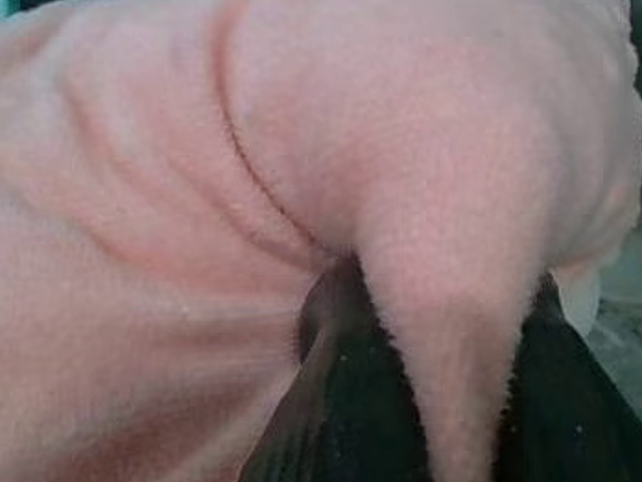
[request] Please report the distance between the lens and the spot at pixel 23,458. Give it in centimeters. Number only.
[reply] 8.5
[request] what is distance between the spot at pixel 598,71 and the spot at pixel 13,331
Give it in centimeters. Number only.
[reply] 8.4
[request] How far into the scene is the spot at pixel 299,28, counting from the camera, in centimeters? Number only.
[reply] 10.1
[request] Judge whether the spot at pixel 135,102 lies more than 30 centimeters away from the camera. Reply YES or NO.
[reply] NO
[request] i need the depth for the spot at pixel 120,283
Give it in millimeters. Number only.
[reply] 101
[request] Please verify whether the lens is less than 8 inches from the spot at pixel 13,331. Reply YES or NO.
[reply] YES
